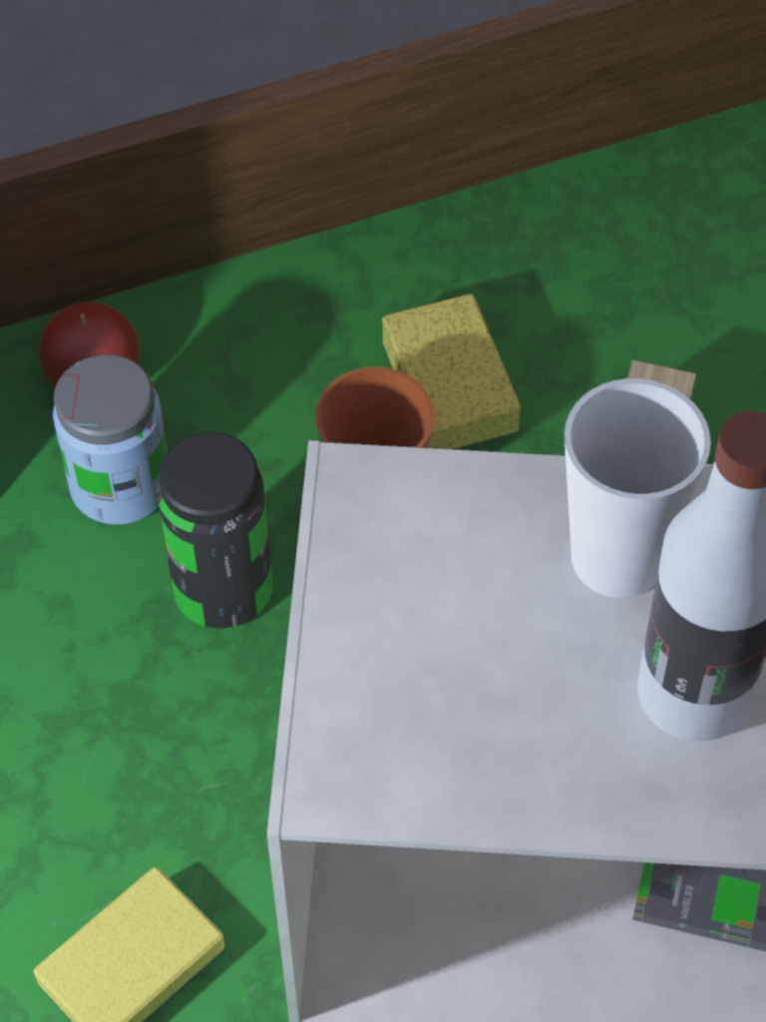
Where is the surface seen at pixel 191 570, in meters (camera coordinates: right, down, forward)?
(-0.123, 0.038, 1.449)

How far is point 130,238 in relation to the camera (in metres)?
1.62

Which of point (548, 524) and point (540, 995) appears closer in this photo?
point (548, 524)

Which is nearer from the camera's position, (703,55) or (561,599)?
(561,599)

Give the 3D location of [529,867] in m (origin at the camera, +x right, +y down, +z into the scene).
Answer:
(0.091, 0.222, 1.414)

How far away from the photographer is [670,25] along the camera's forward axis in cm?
164.6

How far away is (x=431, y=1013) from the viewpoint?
1.36 metres

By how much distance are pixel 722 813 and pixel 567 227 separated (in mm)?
666

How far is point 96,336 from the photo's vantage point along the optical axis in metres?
1.56

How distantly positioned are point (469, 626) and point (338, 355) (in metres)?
0.48

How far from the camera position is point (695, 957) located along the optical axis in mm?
1382

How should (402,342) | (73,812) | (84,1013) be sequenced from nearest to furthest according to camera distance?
(84,1013), (73,812), (402,342)

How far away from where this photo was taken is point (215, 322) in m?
1.65

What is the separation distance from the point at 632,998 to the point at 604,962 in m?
0.03

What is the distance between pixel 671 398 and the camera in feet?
3.73

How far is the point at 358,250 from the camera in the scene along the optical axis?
5.522 ft

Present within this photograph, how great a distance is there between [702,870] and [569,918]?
8.8 centimetres

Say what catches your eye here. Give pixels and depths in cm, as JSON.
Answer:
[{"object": "sponge", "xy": [132, 955], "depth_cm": 136.1}, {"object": "jar", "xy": [110, 437], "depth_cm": 146.7}]
